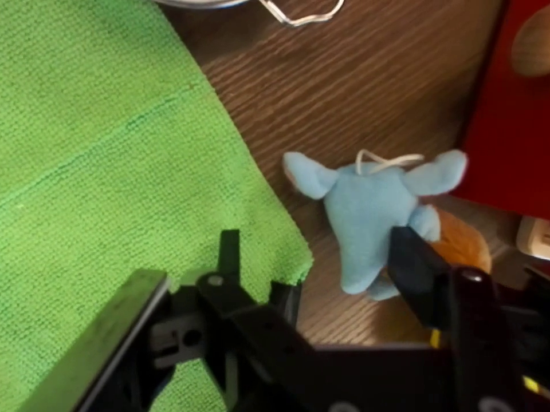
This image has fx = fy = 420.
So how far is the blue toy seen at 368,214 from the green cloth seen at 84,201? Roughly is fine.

Around 0.11 m

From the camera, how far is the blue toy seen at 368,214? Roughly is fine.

Around 0.17 m

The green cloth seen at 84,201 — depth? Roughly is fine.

Around 0.16 m

